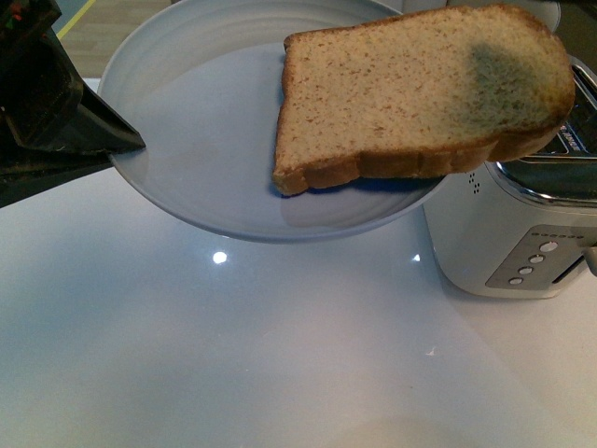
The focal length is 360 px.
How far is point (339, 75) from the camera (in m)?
0.201
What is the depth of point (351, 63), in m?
0.204
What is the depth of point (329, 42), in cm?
21.9
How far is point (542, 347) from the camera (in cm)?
42.8
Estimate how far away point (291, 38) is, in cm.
23.0
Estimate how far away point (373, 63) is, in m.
0.200
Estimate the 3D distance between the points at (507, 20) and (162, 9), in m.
0.200
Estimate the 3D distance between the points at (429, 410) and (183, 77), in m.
0.376
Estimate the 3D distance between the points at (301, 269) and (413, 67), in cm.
33.1
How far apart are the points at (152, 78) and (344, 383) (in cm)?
32.3
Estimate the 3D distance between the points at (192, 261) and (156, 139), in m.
0.278
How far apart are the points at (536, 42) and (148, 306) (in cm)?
44.5
